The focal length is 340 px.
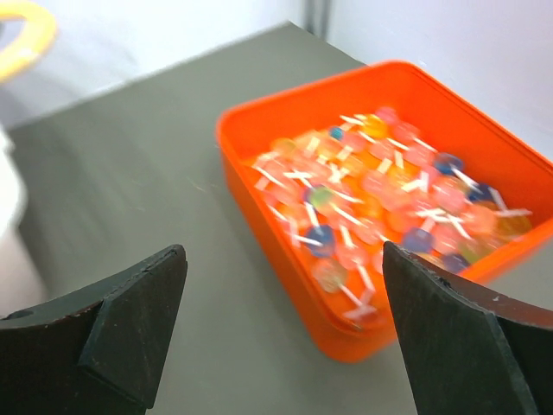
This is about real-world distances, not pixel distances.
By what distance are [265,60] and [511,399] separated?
0.410 metres

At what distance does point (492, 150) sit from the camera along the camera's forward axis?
10.03 inches

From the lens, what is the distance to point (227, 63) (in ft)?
1.326

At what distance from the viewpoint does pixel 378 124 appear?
1.043ft

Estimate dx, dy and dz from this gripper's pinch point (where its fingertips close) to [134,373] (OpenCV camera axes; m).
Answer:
(-0.044, 0.029, -0.051)

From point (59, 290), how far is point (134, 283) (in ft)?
0.570

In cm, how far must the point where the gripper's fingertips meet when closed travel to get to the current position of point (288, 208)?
11.2

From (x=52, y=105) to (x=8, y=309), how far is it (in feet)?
0.809

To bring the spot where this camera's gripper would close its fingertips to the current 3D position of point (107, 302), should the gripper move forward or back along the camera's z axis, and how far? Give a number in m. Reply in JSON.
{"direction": "back", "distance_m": 0.065}

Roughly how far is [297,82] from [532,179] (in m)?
0.245

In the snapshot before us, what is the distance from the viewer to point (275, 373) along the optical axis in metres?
0.198

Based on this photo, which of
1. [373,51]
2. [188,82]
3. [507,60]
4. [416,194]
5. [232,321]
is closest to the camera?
[232,321]

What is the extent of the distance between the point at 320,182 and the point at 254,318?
119mm

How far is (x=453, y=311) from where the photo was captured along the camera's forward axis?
0.281 ft

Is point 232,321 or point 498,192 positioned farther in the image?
point 498,192

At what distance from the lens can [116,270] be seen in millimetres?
239

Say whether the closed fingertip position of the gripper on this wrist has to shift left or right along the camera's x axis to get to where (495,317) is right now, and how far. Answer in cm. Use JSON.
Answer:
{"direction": "right", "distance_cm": 4.4}

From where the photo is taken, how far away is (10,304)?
183 mm

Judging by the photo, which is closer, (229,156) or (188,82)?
(229,156)

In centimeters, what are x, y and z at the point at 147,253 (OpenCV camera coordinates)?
(-9.8, 3.4, 24.7)

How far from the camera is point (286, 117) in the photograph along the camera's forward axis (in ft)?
0.936

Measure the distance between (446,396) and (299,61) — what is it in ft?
1.273

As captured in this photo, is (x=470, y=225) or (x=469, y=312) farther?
(x=470, y=225)

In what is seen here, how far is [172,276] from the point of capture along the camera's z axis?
0.429ft

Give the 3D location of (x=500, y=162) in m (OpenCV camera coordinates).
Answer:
(0.166, -0.034, 0.252)

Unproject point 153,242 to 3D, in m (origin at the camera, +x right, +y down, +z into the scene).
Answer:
(-0.096, 0.026, 0.253)

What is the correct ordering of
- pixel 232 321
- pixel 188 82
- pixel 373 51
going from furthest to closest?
pixel 373 51 > pixel 188 82 > pixel 232 321
